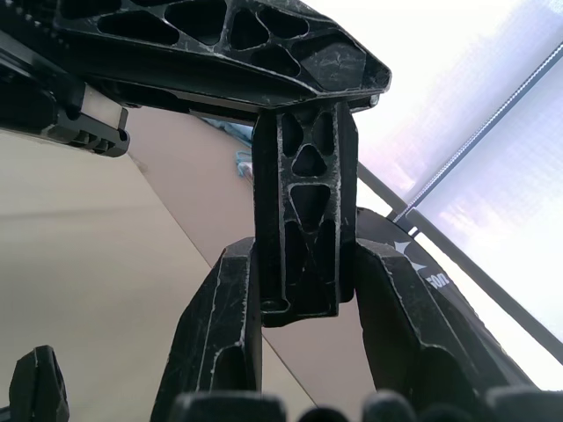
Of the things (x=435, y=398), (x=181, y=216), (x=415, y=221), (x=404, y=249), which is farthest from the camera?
(x=415, y=221)

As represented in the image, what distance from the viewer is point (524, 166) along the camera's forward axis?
0.646 metres

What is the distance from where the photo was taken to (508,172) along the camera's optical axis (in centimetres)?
66.1

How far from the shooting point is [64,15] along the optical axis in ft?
0.231

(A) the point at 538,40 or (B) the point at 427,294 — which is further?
(A) the point at 538,40

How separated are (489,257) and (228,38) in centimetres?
73.1

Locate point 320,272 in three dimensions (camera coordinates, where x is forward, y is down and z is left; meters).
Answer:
(0.092, 0.015, -0.010)

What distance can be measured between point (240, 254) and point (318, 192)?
1.02 inches

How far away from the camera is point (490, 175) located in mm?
677

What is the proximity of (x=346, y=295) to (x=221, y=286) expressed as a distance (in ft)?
0.128

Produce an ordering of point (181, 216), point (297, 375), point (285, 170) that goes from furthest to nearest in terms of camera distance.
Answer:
point (181, 216) > point (297, 375) > point (285, 170)

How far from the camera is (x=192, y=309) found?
6.7cm

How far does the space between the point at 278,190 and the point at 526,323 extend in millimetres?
718

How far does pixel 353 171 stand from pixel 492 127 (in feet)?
2.370

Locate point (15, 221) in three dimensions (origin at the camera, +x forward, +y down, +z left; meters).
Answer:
(0.269, 0.005, 0.211)

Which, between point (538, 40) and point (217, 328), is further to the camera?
point (538, 40)

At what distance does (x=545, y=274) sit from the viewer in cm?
61.7

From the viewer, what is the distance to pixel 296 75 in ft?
0.257

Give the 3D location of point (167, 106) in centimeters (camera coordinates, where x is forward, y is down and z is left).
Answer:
(9.1, -2.8, 3.1)

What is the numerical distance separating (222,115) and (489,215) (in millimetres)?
714

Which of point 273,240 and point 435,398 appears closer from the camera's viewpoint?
point 435,398

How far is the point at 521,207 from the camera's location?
2.116ft

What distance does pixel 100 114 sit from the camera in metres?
0.089
